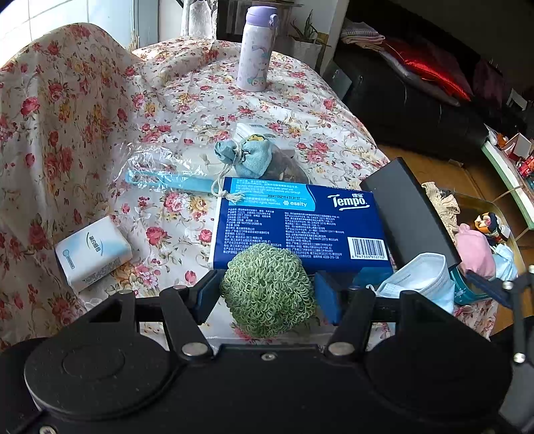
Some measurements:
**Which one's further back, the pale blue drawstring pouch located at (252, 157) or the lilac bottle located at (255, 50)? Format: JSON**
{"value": "lilac bottle"}

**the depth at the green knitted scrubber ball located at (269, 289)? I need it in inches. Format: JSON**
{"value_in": 4.9}

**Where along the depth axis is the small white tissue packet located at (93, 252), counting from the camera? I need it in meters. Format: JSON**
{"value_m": 0.184}

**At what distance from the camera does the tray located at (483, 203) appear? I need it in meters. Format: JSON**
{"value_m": 0.374}

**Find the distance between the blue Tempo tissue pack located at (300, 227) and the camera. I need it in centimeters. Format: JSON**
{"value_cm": 19.9}

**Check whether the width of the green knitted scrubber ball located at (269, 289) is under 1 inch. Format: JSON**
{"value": false}

